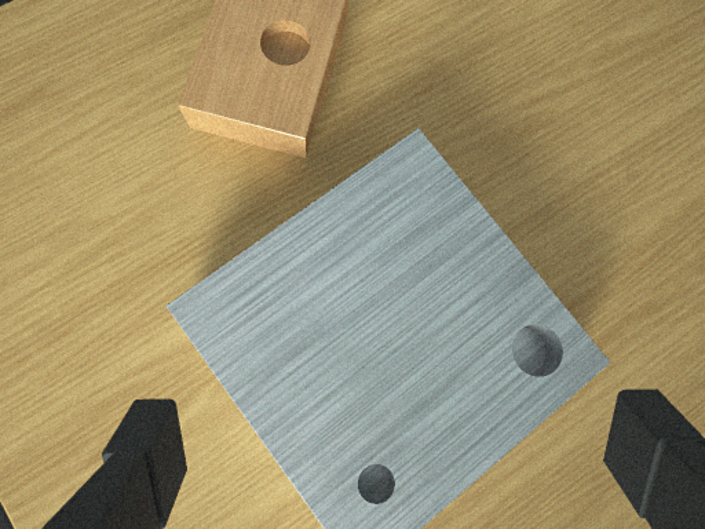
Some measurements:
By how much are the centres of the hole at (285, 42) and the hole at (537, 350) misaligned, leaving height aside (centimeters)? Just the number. 20
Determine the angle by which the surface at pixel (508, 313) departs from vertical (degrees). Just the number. 90
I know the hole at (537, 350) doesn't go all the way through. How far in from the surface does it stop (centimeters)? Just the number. 2
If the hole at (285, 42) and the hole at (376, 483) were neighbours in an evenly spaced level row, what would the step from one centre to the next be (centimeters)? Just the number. 23
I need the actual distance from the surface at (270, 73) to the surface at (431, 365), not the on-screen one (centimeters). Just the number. 17
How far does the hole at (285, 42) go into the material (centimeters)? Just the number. 1
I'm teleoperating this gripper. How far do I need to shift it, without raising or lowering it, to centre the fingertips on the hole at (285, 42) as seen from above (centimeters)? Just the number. 19
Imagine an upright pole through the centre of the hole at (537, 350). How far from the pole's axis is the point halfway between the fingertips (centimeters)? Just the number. 9
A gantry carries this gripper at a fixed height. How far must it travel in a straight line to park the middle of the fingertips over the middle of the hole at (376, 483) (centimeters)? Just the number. 4
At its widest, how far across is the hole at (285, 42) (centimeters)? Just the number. 3
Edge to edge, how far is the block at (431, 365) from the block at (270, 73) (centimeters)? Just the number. 3
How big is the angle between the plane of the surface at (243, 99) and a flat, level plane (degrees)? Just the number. 0
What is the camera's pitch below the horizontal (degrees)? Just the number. 79
